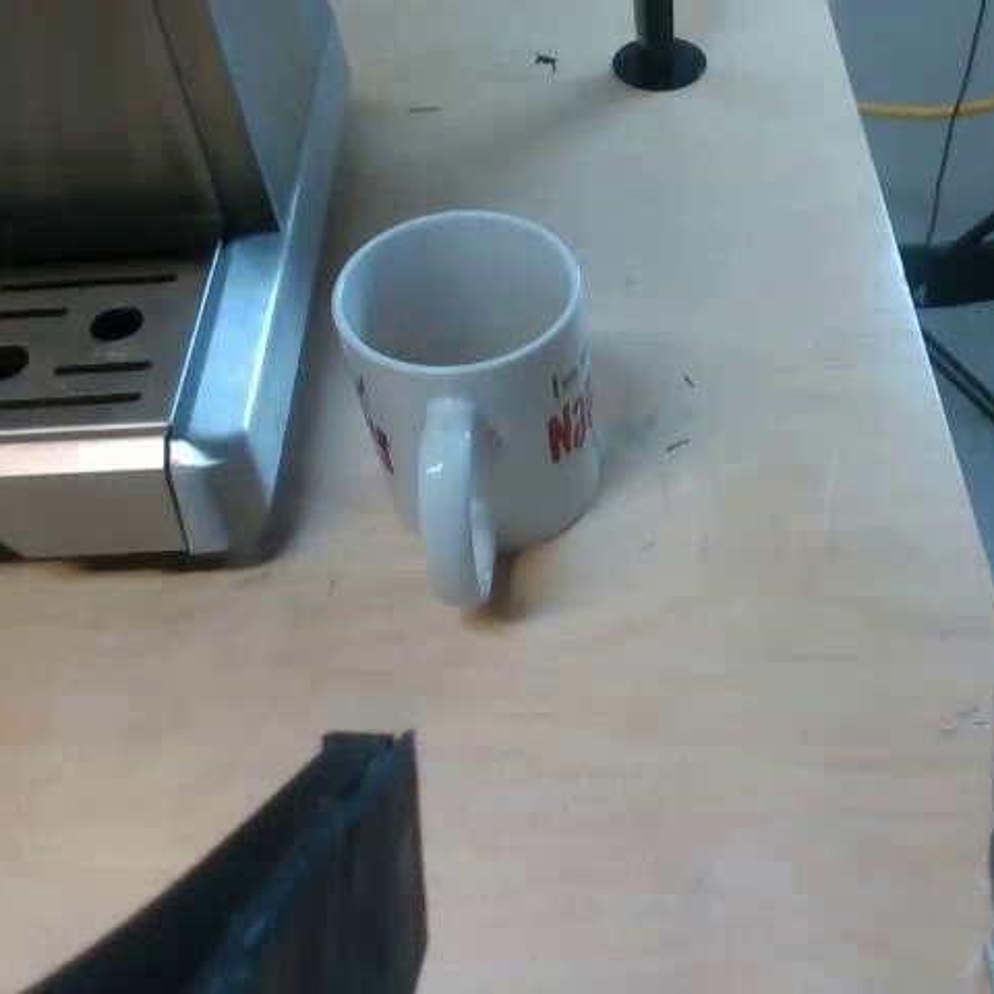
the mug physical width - 3.2 inches.
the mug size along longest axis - 4.8 inches.
